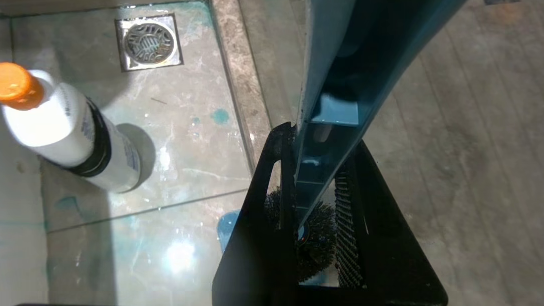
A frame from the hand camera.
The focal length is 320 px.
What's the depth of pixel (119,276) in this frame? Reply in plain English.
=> Estimated at 45.1 centimetres.
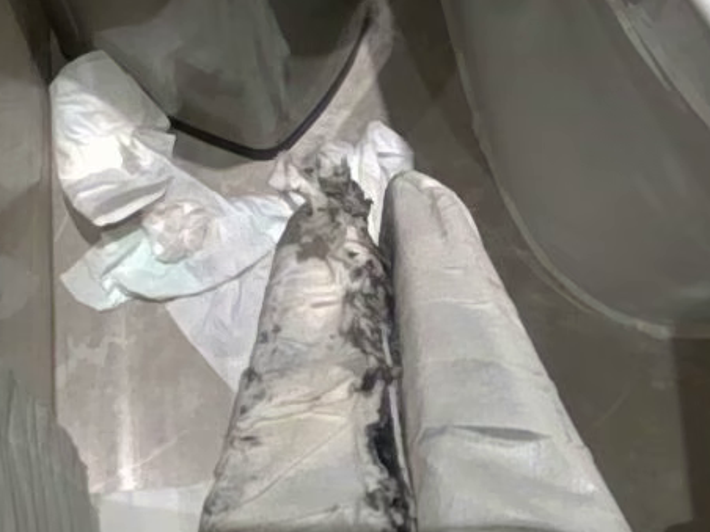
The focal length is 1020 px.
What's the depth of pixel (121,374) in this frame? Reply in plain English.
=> Estimated at 74.6 centimetres.
